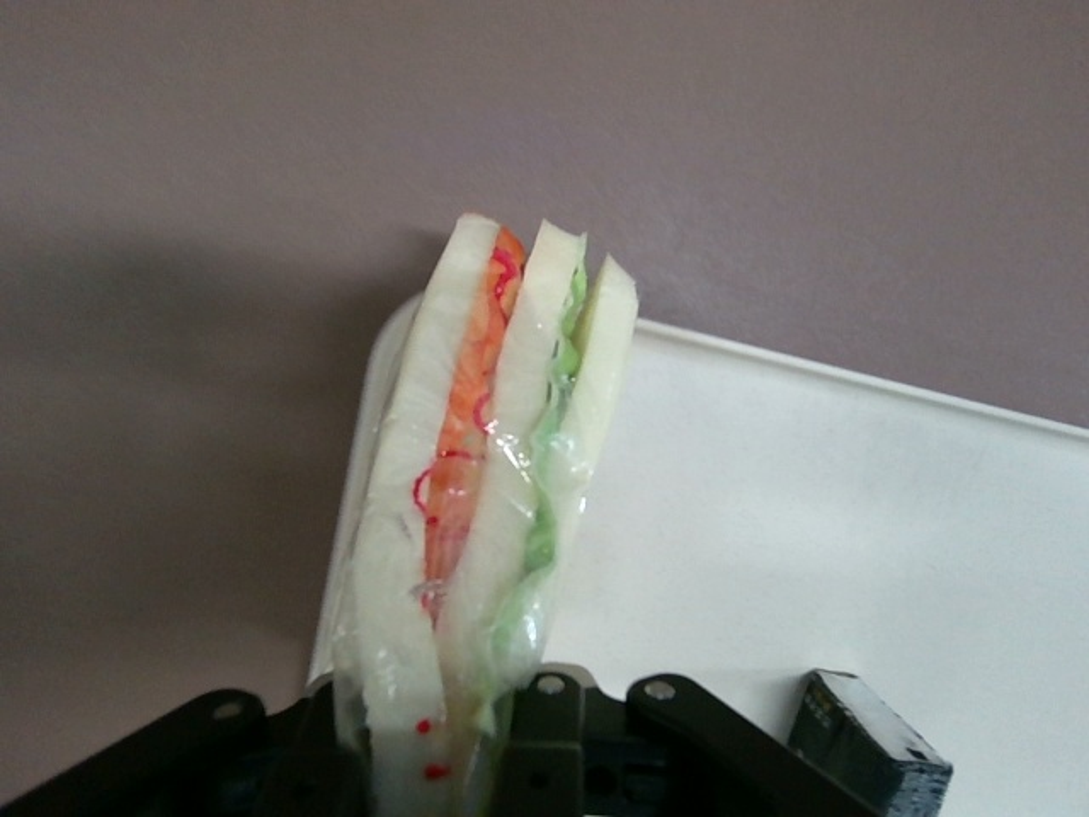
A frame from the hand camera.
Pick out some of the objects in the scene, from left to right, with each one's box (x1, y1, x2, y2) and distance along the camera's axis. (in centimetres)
white tray: [311, 303, 1089, 817]; 25.0 cm
small black box: [788, 671, 953, 817]; 23.9 cm

